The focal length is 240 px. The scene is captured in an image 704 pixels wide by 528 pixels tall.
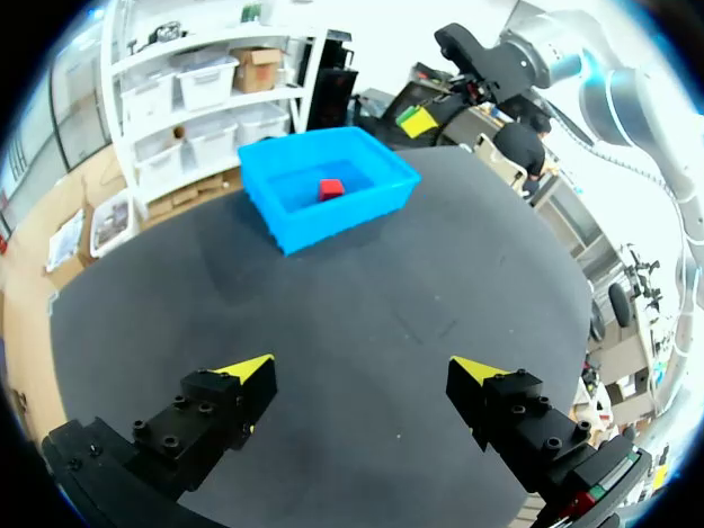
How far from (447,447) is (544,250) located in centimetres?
55.9

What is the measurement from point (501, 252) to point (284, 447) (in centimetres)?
48.3

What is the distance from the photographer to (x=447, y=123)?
1.167 m

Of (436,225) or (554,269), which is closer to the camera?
(436,225)

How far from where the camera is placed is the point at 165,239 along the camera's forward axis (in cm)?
25.4

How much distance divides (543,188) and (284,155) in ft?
8.285

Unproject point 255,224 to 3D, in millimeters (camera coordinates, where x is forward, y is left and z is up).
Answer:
(304, 133, 54)

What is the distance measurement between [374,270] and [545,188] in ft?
8.138

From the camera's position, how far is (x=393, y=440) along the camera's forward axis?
0.194 metres

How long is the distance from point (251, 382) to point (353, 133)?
420 mm

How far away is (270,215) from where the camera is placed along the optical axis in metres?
0.268

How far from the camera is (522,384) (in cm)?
6.0

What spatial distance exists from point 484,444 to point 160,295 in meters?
0.320

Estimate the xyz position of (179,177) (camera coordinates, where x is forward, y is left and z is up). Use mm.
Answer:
(1043, 1000, 508)

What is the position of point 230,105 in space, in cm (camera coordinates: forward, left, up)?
(90.8, 63.5, 82.3)

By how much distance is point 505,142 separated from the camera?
1383mm

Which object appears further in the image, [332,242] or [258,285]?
[332,242]

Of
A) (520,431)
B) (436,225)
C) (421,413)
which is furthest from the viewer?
(436,225)

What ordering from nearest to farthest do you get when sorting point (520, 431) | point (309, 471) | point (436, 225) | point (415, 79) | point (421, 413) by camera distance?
point (520, 431), point (309, 471), point (421, 413), point (436, 225), point (415, 79)

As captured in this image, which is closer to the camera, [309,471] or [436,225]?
[309,471]

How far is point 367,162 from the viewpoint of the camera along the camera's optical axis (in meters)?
0.402

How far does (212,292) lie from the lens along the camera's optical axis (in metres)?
0.237

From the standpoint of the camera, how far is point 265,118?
1216mm
